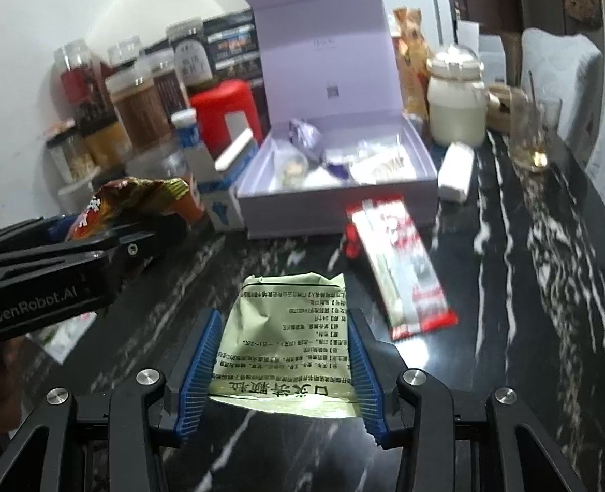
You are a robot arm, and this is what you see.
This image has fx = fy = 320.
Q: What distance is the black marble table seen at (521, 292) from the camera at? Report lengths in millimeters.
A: Its depth is about 239 mm.
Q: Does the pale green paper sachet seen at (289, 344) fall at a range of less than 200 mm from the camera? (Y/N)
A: Y
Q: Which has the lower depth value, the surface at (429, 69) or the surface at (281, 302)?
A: The surface at (281, 302), by the look of it.
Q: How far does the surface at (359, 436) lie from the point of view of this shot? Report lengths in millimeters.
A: Somewhere near 185 mm.
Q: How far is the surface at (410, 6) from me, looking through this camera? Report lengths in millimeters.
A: The depth is 817 mm.
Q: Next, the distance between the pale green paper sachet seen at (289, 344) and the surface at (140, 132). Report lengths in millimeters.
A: I'd say 335 mm.
